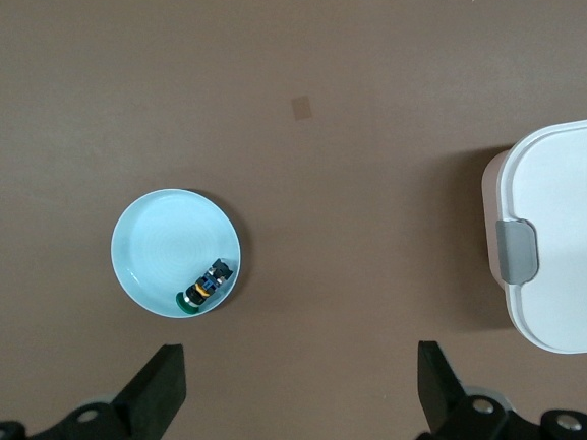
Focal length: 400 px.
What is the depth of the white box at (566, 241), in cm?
40.2
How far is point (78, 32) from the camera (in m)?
0.544
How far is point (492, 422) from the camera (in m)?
0.096
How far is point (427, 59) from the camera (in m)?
0.522
